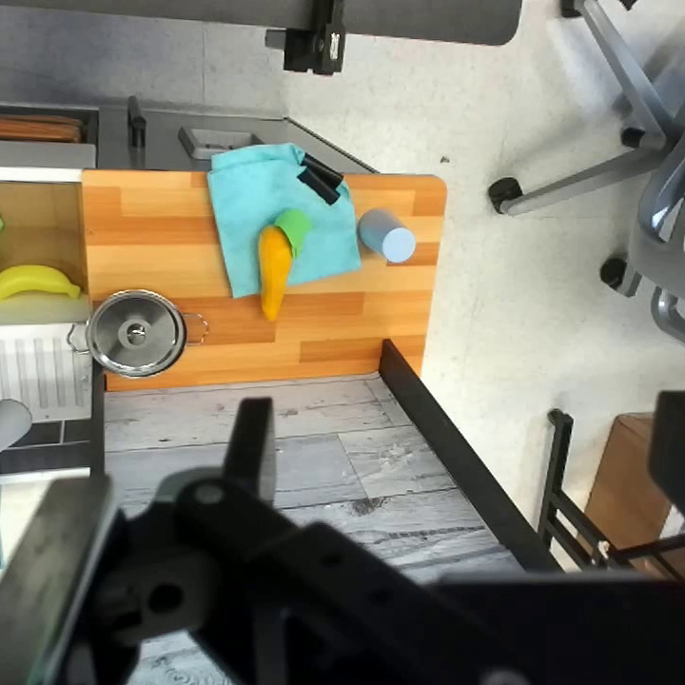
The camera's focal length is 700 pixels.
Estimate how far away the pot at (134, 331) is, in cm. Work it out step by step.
Real size ≈ 8.9 cm
Edge pixels: (117, 374), (158, 294)
Size in the image = √((158 - 117)² + (374 - 294)²) = 90 px
Distance from the camera = focal length × real size / size in the image = 700 × 8.9 / 90 = 69.2 cm
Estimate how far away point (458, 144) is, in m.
1.29
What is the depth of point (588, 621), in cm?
8.8
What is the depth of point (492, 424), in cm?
160.1
